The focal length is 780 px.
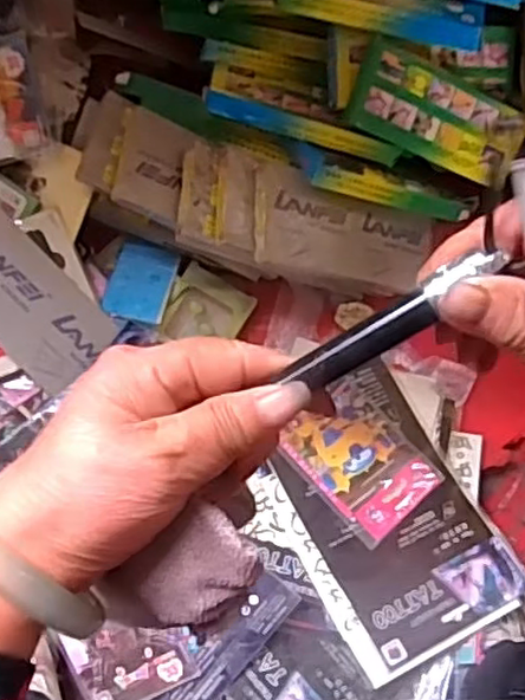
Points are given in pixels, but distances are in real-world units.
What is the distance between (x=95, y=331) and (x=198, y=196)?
0.502 ft

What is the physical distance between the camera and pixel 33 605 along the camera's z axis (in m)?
0.249

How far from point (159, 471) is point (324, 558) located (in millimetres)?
476

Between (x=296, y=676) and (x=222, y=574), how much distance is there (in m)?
0.428

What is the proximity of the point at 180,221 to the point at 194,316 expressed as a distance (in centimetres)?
10.2

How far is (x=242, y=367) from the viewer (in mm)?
281

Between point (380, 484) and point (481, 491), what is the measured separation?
4.79 inches

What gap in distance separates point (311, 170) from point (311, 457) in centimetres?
26.0

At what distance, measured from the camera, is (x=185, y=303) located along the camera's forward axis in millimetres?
784

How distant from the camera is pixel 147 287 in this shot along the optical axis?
0.782 metres

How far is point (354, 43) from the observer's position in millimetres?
746

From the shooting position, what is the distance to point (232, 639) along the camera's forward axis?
0.642 metres

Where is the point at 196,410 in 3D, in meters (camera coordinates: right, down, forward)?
(-0.022, 0.022, 0.266)

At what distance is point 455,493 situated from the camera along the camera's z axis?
0.739 meters

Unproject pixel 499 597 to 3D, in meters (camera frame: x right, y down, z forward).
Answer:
(0.218, 0.228, 0.676)

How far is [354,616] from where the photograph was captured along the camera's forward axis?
0.663 metres

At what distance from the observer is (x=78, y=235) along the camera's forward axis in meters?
0.766

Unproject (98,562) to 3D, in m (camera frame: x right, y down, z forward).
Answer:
(-0.055, 0.072, 0.254)
